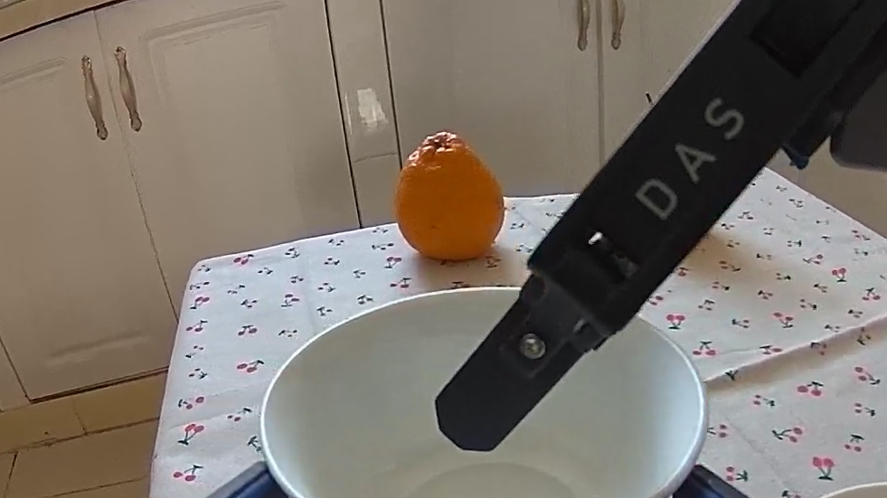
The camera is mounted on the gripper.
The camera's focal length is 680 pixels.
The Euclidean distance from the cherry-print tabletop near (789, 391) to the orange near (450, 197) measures 264 millimetres.
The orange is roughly 80 millimetres across.
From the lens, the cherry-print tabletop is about 353 millimetres away.
